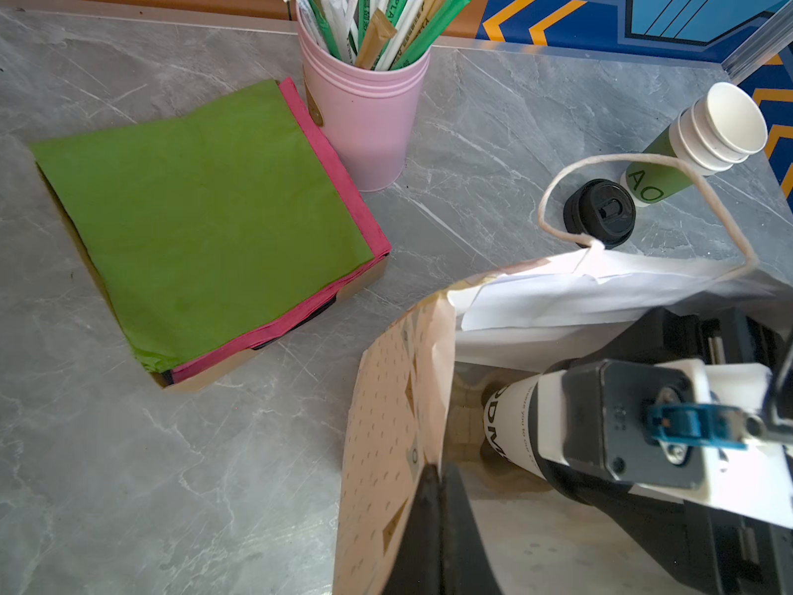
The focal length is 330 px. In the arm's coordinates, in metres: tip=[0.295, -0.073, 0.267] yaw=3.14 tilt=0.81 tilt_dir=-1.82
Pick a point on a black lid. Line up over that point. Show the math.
Black lid: at (599, 207)
Spot straight below the gripper: (373, 430)
Gap right in the image ≈ 0.270 m
Gap up in the image ≈ 0.246 m
Image right, in the arm's axes = (cos(yaw), sin(yaw)) = (cos(3.14), sin(3.14)) = (-1.000, 0.002)
Image up, in the arm's axes = (-sin(yaw), cos(yaw)) = (-0.002, -1.000)
Move = gap right × image right + gap up × image up = 0.270 × (-1.000, 0.002) + 0.246 × (-0.002, -1.000) = (-0.270, -0.245) m
Goal = tip + move = (0.295, -0.073) + (-0.270, -0.245) = (0.025, -0.318) m
Distance to move = √((-0.270)² + (-0.245)²) = 0.365 m
Already lined up (within 0.02 m)? 0.365 ≥ 0.02, so no
